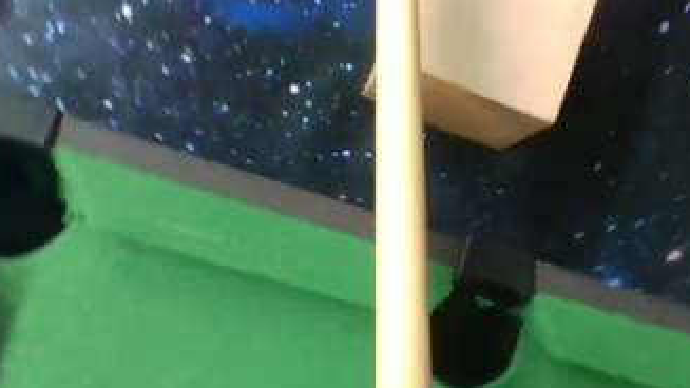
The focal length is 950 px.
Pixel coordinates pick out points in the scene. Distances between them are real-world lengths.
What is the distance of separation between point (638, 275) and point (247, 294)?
161mm

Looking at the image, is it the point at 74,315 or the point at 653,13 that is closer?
the point at 74,315

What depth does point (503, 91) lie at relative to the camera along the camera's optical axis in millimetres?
303

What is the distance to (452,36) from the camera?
302mm

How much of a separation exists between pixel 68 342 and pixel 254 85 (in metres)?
0.117

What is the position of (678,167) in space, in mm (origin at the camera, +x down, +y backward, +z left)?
(-11, -370, -132)

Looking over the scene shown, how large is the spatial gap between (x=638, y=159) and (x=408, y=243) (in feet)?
0.694

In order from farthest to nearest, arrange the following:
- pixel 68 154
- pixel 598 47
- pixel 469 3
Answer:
pixel 598 47, pixel 469 3, pixel 68 154

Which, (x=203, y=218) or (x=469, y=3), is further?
(x=469, y=3)

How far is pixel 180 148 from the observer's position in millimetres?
346

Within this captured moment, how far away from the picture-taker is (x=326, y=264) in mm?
278

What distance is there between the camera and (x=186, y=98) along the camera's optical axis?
1.142 feet

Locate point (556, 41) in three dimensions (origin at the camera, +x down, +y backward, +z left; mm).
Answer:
(-50, -306, -68)

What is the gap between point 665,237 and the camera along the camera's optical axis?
1.202ft

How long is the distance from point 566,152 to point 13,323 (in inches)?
8.09

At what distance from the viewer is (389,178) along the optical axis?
0.634ft

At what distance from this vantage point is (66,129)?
272mm

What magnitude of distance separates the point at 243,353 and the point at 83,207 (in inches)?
2.47

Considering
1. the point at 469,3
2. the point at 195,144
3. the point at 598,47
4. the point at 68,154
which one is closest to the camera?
the point at 68,154

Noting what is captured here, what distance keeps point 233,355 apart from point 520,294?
0.088 metres

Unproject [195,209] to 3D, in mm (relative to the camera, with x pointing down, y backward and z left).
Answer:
(5, -273, 42)

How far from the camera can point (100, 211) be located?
0.274 meters

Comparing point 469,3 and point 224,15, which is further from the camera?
point 224,15
